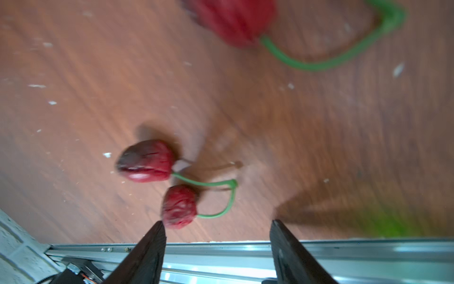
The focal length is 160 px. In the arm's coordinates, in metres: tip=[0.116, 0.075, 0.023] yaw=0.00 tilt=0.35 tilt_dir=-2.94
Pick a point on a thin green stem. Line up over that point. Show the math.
Thin green stem: pixel (230, 182)
Going straight down, the gripper lands at: (225, 203)
Error right in the picture ≈ 0.003 m
Error up in the picture ≈ 0.019 m
Picture right, in the arm's axes = (cos(yaw), sin(yaw)) = (cos(0.00), sin(0.00)) = (1.000, 0.000)
Picture up, in the arm's axes = (-sin(yaw), cos(yaw)) = (0.000, 1.000)
Move = error right · picture right + error up · picture up = 0.003 · (1.000, 0.000) + 0.019 · (0.000, 1.000) = (0.003, 0.019) m
New position = tip + move = (0.116, 0.075) + (0.003, 0.019) = (0.119, 0.094) m
Distance to move = √(0.003² + 0.019²) = 0.019 m
Lined up already (within 0.02 m)? 0.019 < 0.02, so yes
